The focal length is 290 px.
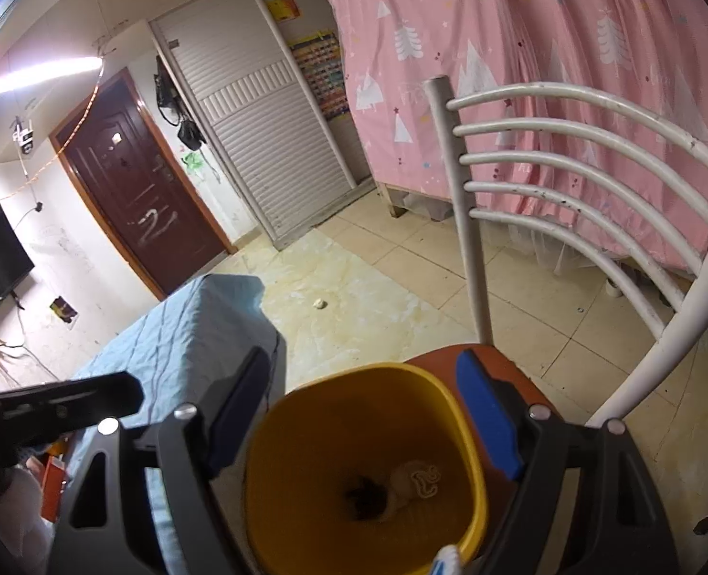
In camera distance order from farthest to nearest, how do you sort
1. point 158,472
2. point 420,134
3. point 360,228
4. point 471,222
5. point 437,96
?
point 360,228 → point 420,134 → point 471,222 → point 437,96 → point 158,472

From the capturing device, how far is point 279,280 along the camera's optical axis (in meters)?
1.816

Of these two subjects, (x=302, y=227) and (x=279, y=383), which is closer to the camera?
(x=279, y=383)

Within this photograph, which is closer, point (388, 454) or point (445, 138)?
point (445, 138)

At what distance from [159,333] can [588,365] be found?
1.060 m

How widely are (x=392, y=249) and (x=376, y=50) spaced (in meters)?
1.035

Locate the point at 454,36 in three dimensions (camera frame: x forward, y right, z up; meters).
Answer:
(0.719, 0.355, 0.899)

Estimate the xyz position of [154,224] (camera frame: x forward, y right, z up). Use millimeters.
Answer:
(2101, -1751, 541)

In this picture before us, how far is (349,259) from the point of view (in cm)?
165.6

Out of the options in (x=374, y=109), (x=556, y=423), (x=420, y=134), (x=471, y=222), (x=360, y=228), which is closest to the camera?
(x=556, y=423)

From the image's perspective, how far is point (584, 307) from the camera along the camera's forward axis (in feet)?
2.704

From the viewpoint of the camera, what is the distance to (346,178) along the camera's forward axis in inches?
83.80

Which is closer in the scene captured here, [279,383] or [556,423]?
[556,423]

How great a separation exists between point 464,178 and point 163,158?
2.533 metres

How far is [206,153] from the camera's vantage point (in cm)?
205.4

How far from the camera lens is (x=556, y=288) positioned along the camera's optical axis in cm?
93.9

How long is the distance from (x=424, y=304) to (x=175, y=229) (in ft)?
7.231

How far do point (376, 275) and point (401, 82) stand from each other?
3.051 ft

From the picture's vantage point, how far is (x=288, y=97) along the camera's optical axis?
1656 millimetres

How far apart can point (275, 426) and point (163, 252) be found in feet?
8.476

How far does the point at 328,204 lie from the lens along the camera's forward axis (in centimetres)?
215.5

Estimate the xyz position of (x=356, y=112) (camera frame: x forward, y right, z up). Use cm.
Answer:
(138.2, 0.7, 93.9)

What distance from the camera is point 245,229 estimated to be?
2.534 meters
